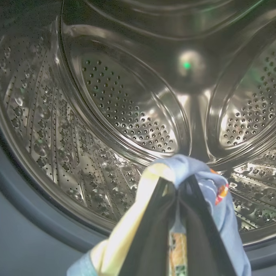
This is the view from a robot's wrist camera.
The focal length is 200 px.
* **larger camera distance point (250, 86) or point (70, 256):** Point (250, 86)
* **proximity winner point (198, 92) vs point (3, 187):** Point (3, 187)
* **point (232, 141) distance to camera:** 44 cm
* **point (261, 140) depth (from camera):** 41 cm
* **point (232, 141) → point (250, 86) length:** 14 cm
* **camera-to-point (234, 90) distance:** 37 cm
* **point (70, 256) / point (3, 187) distance:** 8 cm
